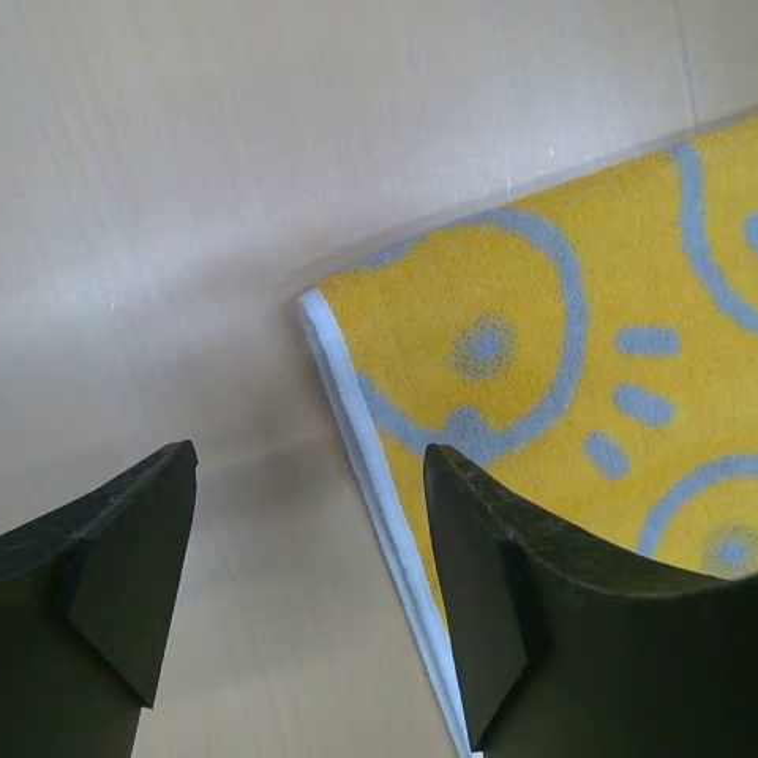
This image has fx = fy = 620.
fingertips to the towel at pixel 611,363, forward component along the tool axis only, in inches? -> 1.9 inches forward.
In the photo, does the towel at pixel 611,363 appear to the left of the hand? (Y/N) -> N.
